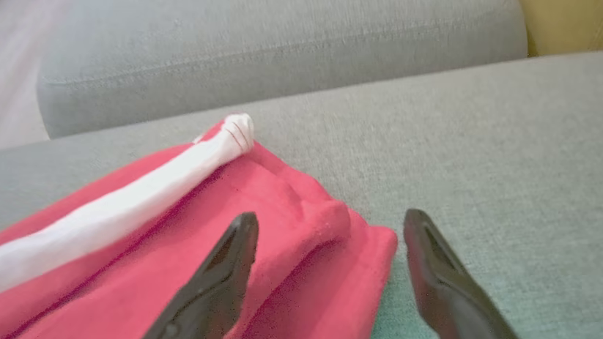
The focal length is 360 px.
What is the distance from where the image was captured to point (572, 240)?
14.3 cm

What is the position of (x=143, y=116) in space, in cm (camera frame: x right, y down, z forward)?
(-16.4, -5.4, 39.0)

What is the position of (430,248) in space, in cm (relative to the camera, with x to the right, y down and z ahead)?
(3.2, 2.0, 8.8)

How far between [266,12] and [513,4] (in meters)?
0.254

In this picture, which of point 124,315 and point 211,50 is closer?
point 124,315

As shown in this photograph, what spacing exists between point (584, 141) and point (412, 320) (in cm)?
14.0

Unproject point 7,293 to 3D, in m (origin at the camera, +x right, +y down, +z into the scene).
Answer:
(-0.114, 0.048, 0.141)

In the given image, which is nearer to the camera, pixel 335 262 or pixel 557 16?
pixel 335 262

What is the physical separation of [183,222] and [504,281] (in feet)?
0.464

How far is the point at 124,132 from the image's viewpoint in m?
0.262

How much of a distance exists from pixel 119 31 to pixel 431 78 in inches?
12.79

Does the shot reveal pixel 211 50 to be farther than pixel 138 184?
Yes

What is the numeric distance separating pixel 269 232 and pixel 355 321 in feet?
0.167

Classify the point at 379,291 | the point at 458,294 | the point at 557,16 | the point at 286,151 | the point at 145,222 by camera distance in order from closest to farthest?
the point at 458,294, the point at 379,291, the point at 145,222, the point at 286,151, the point at 557,16

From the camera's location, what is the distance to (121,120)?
393mm

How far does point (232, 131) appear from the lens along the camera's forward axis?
0.181 m

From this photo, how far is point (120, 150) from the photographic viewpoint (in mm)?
243

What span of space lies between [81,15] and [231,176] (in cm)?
37.4

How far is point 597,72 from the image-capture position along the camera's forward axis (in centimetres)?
23.0

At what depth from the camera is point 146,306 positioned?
5.61 inches

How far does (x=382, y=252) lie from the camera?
13.5 cm

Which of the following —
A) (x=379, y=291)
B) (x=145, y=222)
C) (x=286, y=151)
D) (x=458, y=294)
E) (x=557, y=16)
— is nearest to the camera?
(x=458, y=294)

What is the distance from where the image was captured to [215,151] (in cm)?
17.8
